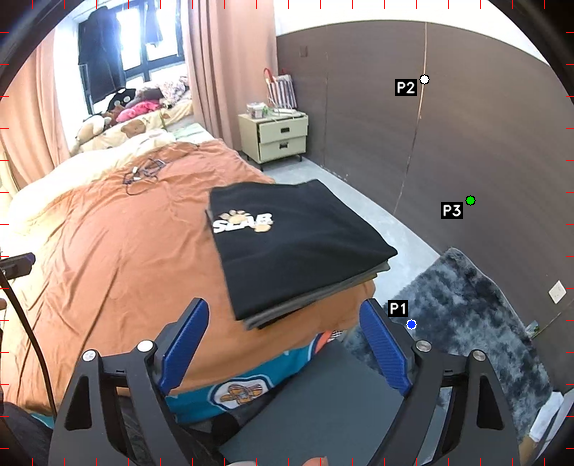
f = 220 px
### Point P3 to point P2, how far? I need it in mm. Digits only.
697

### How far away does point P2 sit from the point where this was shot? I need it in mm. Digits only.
752

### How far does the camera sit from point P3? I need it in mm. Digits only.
841

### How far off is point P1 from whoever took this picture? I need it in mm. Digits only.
761

